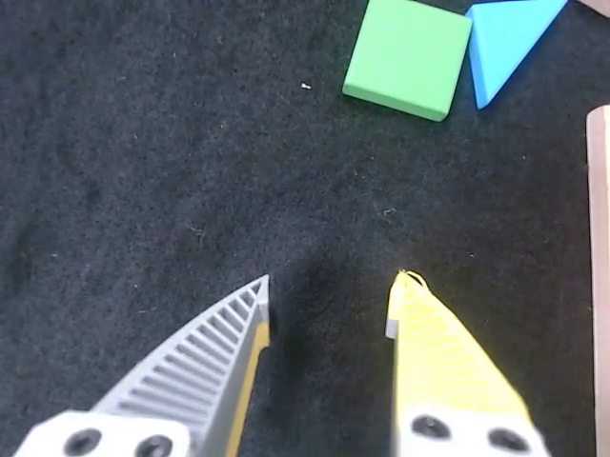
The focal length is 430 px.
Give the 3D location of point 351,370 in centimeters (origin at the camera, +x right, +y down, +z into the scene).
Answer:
(1.6, 4.8, 14.4)

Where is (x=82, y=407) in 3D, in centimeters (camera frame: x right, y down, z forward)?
(-7.2, 5.8, 14.1)

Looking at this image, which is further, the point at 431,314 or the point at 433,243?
the point at 433,243

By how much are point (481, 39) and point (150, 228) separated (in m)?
0.13

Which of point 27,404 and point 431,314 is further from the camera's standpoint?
point 27,404

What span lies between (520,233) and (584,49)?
0.07 meters

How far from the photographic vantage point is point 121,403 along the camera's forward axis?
83 mm

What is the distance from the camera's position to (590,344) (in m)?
0.15

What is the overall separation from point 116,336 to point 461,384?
0.11 m

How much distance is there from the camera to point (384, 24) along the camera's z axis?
151 mm

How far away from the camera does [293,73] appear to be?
15.8 cm

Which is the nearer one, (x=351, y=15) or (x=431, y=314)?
(x=431, y=314)

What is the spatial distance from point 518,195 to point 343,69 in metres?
0.08

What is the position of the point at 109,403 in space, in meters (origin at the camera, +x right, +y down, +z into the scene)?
(-0.037, 0.034, 0.083)

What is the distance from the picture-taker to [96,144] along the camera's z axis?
0.15 metres

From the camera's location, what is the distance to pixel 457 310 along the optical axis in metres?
0.15

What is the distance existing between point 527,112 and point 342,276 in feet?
0.29

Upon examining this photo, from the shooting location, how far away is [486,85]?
152 millimetres

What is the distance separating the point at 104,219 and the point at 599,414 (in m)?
0.18

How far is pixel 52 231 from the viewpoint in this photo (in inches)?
5.84

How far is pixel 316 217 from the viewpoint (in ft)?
0.49
